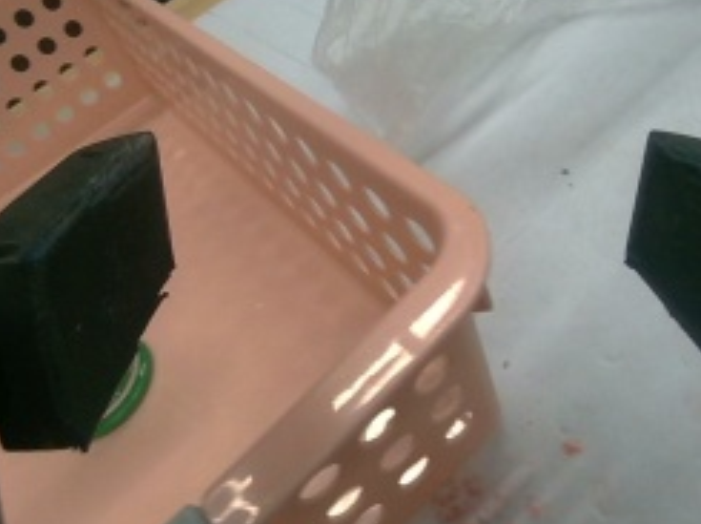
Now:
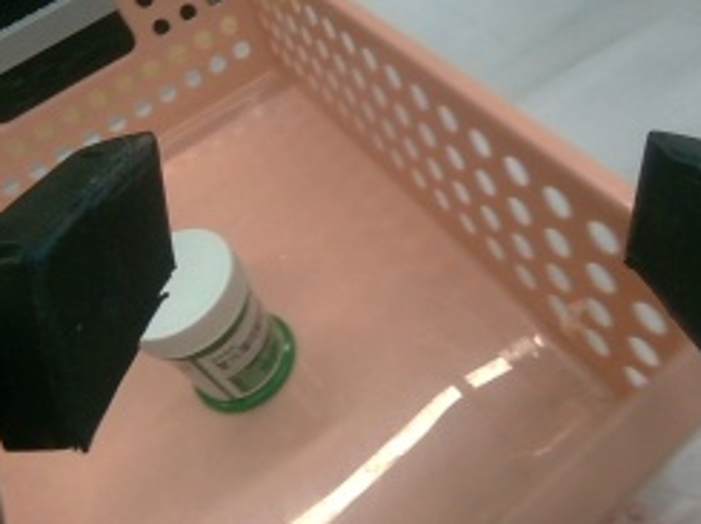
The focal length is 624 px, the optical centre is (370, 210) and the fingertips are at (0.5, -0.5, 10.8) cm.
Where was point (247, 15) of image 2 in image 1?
[111, 44]
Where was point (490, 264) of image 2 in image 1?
[362, 280]
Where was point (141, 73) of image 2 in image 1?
[6, 112]
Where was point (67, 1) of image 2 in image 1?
out of view
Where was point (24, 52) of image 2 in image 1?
out of view
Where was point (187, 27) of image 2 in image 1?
[48, 61]
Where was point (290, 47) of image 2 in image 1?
[157, 75]
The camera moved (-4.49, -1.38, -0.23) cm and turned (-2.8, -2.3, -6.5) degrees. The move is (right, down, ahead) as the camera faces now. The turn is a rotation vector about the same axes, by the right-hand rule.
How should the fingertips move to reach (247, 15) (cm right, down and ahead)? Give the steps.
Match in image 1: (111, 44)
Lens distortion: small
Corrected for the turn = (111, 44) rotated by (2.8, 2.3, 6.5) degrees = (158, -13)
Shift in x = 158 - 247 = -89 px
Pixels from centre = 158 - 370 = -212 px
Depth = (focal length * move right - pixels from centre * move ahead) / shift = (624 * (-4.49) - (-212) * (-0.23)) / (-89) = (-2801.76 - 48.76) / (-89) = -2850.52 / (-89) = 32.0 cm
Right of the camera = (x - centre x) * depth / focal length = (247 - 370) * 32.0 / 624 = -6.3 cm
Down from the camera = (y - centre y) * depth / focal length = (15 - 210) * 32.0 / 624 = -10.0 cm
Offset = (right, down, depth) - fingertips = (-6.3, -10.0, 32.0) - (0.5, -0.5, 10.8) = (-6.8, -9.5, 21.2) cm
Between the fingers? no
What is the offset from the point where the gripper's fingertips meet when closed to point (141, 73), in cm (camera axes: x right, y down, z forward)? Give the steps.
Match in image 1: (6, 112)
Lens distortion: small
Corrected for the turn = (6, 112) rotated by (2.8, 2.3, 6.5) degrees = (50, 44)
Shift in x = 50 - 141 = -91 px
Pixels from centre = 50 - 370 = -320 px
Depth = (focal length * move right - pixels from centre * move ahead) / shift = (624 * (-4.49) - (-320) * (-0.23)) / (-91) = (-2801.76 - 73.6) / (-91) = -2875.36 / (-91) = 31.6 cm
Right of the camera = (x - centre x) * depth / focal length = (141 - 370) * 31.6 / 624 = -11.6 cm
Down from the camera = (y - centre y) * depth / focal length = (73 - 210) * 31.6 / 624 = -6.9 cm
Offset = (right, down, depth) - fingertips = (-11.6, -6.9, 31.6) - (0.5, -0.5, 10.8) = (-12.1, -6.4, 20.8) cm
Between the fingers? no
